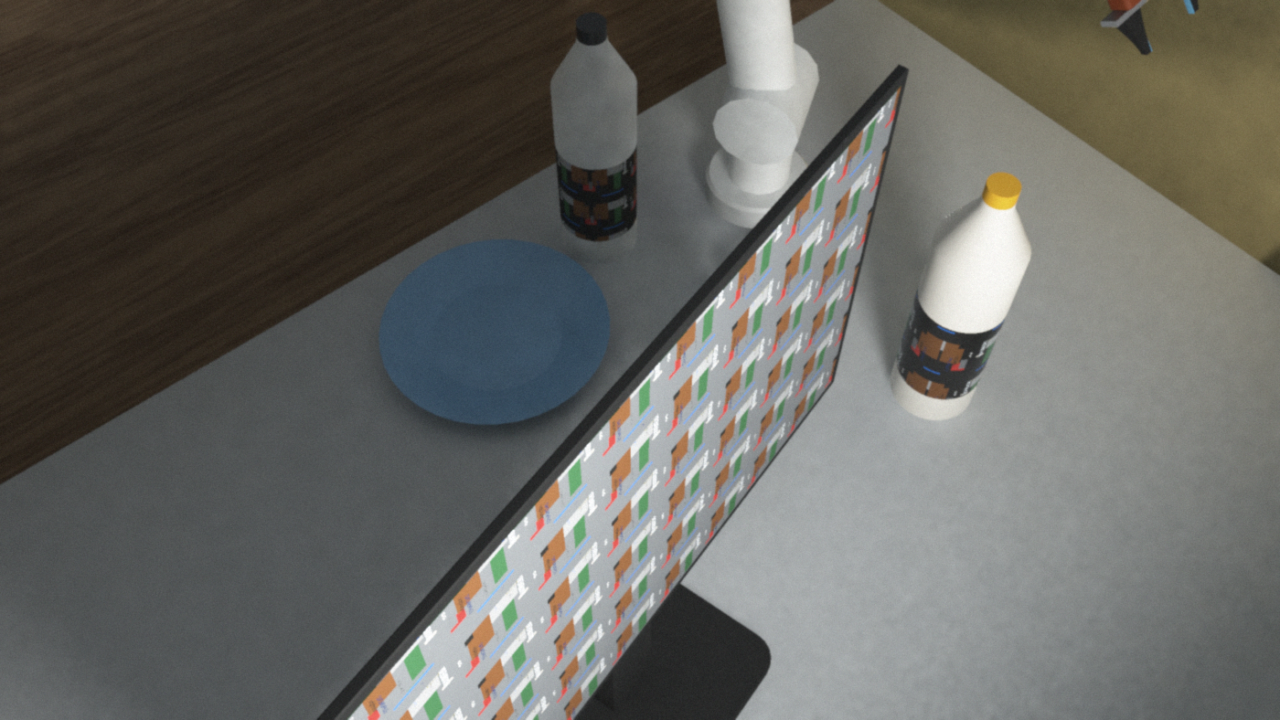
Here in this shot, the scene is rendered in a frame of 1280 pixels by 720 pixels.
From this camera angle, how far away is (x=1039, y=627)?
112.4cm

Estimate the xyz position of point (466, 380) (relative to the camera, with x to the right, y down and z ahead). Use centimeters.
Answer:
(-18.6, 2.2, 127.9)

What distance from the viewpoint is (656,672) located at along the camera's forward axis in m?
1.088

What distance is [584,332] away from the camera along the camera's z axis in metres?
1.306

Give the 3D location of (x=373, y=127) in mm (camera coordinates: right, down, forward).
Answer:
(-334, -291, 1493)

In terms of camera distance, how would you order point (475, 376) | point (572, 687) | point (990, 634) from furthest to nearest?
point (475, 376)
point (990, 634)
point (572, 687)

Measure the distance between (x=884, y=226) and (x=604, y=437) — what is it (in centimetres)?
84.3

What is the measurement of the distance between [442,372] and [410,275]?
130 mm

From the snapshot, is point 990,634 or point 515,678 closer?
point 515,678

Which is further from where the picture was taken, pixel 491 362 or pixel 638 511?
pixel 491 362

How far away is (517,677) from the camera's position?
74.0cm

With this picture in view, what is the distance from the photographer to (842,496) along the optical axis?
3.949ft

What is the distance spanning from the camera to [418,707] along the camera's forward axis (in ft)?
2.038

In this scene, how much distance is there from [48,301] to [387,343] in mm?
396

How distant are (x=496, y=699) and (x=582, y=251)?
720mm

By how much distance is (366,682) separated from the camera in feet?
1.816

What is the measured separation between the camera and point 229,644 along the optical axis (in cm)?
111.3

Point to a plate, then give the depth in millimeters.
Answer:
[494,332], 1316 millimeters
